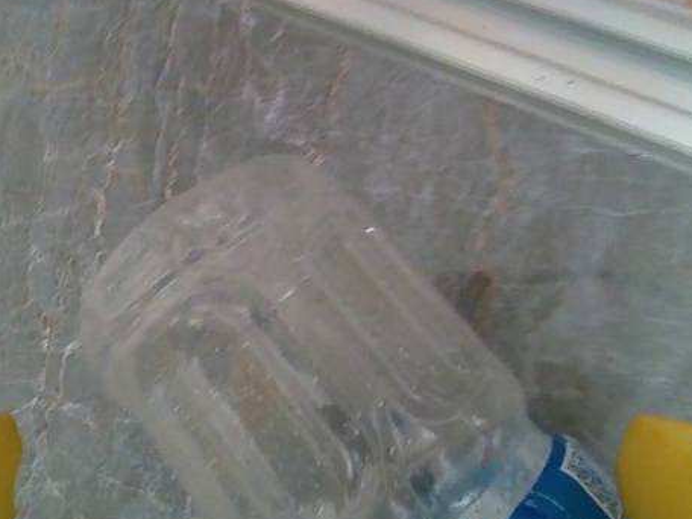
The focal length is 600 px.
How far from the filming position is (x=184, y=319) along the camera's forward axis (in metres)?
0.160

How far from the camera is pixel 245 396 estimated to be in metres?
0.155

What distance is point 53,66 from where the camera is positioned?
0.175 metres

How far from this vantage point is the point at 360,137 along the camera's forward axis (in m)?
0.155

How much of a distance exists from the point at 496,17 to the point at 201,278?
108 millimetres

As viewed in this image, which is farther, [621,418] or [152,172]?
[152,172]

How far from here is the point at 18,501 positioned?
164mm

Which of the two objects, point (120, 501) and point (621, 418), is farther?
point (120, 501)

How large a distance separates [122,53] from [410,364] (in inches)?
4.82

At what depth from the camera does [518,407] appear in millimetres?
142

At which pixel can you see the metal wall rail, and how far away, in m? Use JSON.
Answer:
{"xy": [434, 0], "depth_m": 0.163}

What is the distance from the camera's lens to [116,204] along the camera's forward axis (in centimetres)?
16.7

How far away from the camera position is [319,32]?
0.160 meters

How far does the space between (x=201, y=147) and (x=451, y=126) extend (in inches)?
2.70

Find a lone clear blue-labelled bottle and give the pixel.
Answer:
[298, 378]

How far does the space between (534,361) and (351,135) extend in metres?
0.072

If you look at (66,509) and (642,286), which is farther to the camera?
(66,509)

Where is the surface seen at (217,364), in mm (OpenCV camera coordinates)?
(-34, 28, 157)

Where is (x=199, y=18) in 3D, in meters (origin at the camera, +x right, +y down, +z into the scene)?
(-0.043, -0.070, 0.167)
